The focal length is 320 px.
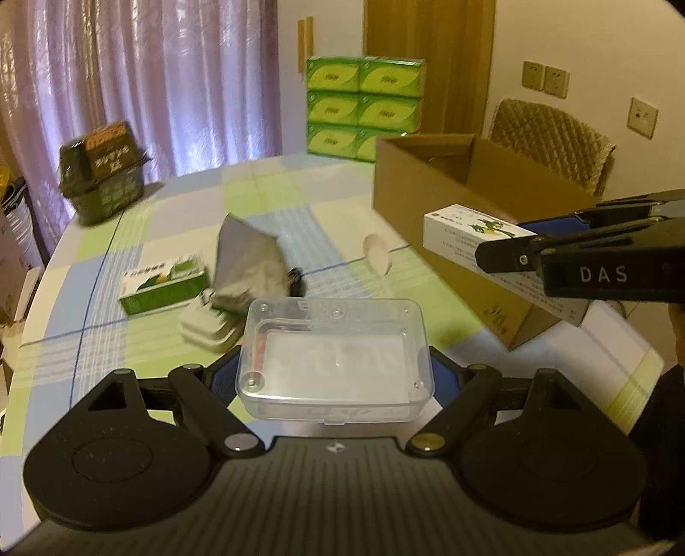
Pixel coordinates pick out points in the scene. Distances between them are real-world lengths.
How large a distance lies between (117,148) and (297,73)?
2.800 feet

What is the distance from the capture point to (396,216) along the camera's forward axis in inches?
18.29

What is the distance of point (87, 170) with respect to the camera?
42.7cm

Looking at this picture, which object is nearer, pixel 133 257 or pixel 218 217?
pixel 133 257

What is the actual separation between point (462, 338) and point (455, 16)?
0.94 meters

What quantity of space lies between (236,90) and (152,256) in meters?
1.21

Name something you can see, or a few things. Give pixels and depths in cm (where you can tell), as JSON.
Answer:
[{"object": "white plug", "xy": [206, 329], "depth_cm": 29.0}, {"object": "table", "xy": [129, 239], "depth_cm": 46.0}, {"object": "lid", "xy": [103, 175], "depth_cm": 45.8}, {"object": "clear plastic box", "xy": [336, 347]}, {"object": "silver bag", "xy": [246, 265], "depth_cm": 32.8}, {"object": "white spoon", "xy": [377, 254], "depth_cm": 42.6}]

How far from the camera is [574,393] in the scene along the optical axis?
0.07 meters

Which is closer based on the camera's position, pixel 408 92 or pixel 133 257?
pixel 133 257

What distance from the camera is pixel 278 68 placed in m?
1.27

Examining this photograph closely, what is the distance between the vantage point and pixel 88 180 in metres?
0.43

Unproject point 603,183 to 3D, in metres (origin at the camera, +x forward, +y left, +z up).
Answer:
(0.612, -0.725, 0.244)

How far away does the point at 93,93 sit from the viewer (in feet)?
2.97

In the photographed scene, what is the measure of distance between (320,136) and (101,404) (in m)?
0.75

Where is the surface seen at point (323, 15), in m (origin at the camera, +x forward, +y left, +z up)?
(0.771, 0.040, 0.824)

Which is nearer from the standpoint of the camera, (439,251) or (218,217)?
(439,251)

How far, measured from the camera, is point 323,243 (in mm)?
452

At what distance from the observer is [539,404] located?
0.224 feet
